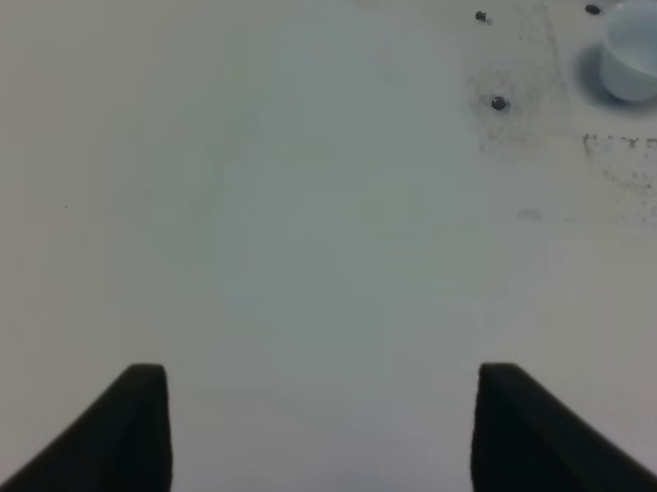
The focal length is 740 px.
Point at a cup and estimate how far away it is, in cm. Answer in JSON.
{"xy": [649, 37], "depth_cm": 44.7}
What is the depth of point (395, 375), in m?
0.357
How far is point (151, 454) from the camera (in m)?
0.093
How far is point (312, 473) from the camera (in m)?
0.331
